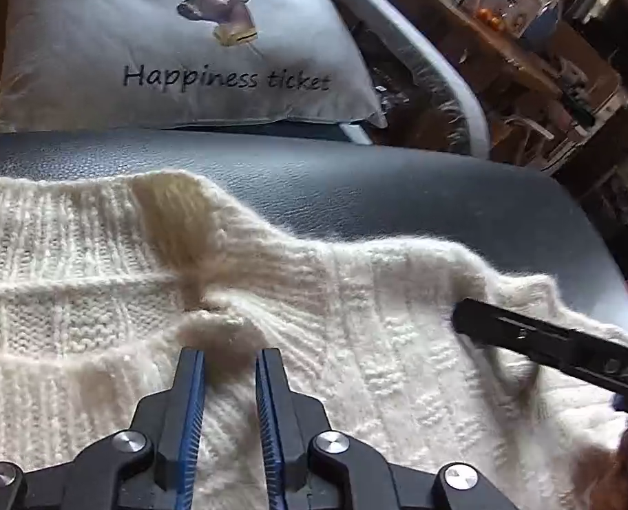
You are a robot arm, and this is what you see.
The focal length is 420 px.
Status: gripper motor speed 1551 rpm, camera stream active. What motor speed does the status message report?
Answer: The reported gripper motor speed is 1551 rpm.
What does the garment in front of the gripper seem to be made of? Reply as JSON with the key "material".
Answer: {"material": "knitted yarn"}
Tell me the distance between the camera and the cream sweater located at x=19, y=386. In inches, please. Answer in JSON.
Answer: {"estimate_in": 3.4}
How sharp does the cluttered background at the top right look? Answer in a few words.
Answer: Somewhat blurry
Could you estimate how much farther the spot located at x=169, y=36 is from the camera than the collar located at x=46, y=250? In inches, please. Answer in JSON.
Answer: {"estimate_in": 11.0}
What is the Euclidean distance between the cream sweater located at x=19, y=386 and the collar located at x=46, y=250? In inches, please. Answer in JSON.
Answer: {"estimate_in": 1.8}
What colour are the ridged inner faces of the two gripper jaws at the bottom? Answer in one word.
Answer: Blue
